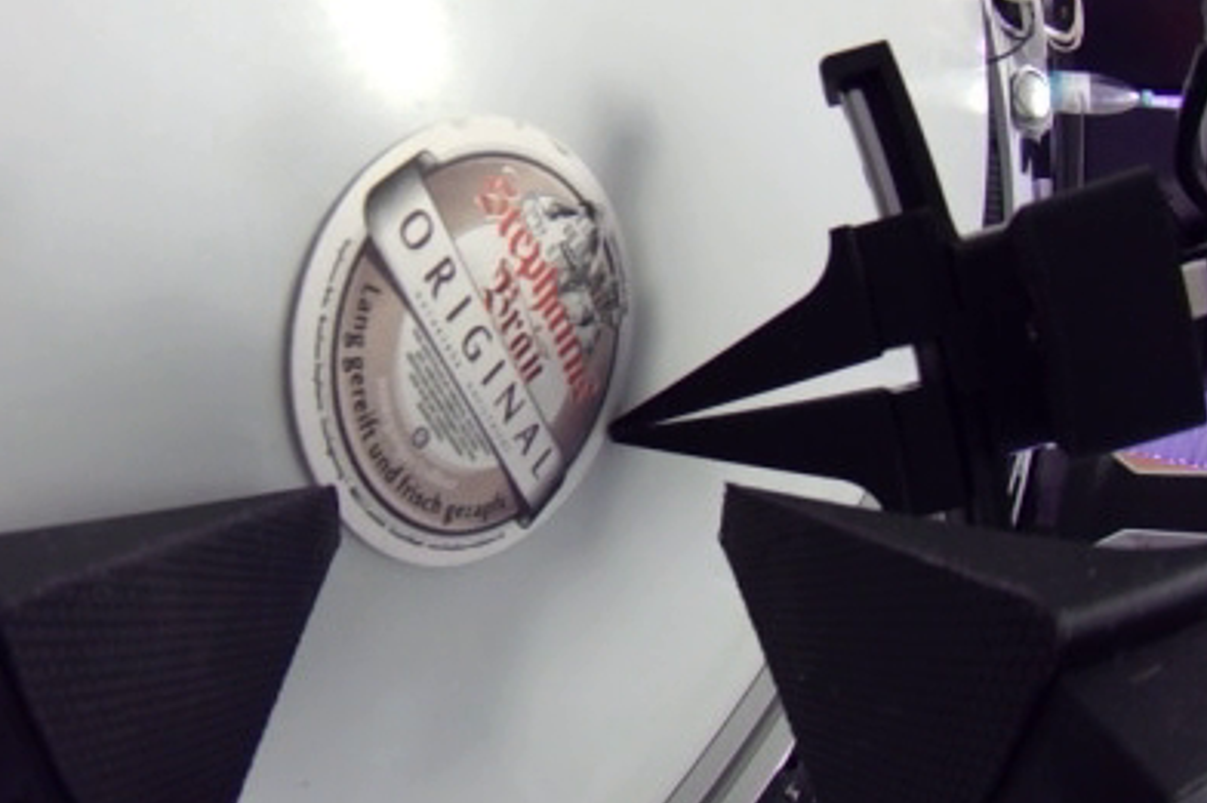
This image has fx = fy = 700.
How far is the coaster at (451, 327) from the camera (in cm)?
15.0
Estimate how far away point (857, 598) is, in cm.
6.9
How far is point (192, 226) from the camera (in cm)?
10.5
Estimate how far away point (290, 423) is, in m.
0.12
